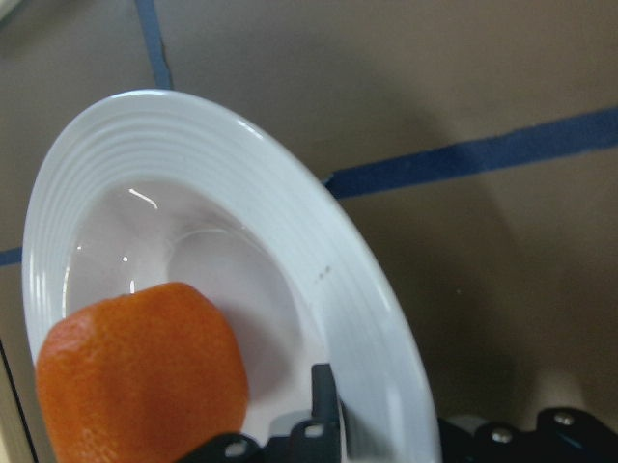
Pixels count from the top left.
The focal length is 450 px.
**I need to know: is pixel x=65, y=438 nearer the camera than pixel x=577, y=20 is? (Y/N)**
N.

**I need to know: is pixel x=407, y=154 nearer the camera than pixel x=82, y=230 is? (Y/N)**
Y.

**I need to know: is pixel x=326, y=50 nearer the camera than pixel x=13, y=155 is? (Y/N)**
Y.

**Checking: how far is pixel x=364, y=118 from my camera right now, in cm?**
It's about 15 cm away.

